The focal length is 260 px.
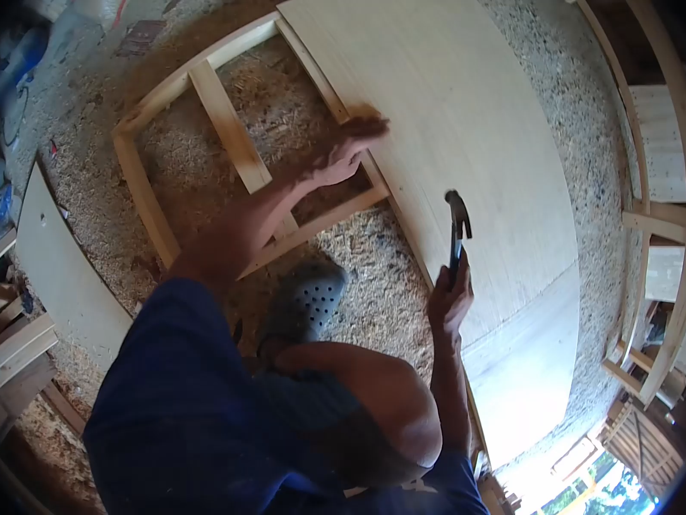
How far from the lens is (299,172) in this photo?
0.398 m

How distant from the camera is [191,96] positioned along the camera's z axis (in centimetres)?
47.8

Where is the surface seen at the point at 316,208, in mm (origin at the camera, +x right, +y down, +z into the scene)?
(-56, -105, 551)

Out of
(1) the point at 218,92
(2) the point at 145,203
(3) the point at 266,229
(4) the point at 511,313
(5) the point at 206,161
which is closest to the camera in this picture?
(3) the point at 266,229

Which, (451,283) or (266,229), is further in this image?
(451,283)

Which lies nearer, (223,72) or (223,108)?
(223,108)

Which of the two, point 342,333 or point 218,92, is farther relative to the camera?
point 342,333

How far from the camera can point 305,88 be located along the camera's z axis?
48.8cm

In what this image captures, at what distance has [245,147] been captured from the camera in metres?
0.433

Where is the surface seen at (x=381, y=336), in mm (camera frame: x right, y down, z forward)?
(97, 199, 636)

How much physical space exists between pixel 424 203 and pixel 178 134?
1.871 feet

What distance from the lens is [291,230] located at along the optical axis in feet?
1.594

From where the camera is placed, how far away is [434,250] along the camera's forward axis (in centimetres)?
50.8

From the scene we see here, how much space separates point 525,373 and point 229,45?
1218mm

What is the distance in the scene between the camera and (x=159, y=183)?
0.503 meters

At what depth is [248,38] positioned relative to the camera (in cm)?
39.3

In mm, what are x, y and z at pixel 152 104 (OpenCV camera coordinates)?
(-431, -345, 401)

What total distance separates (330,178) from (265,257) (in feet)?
0.650

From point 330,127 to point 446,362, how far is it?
516 mm

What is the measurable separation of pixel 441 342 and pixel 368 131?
39.9 centimetres

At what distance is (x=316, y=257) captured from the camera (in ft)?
1.837

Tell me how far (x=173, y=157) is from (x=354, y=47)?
0.467m

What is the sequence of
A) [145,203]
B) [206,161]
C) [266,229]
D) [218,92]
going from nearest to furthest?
[266,229] → [218,92] → [145,203] → [206,161]
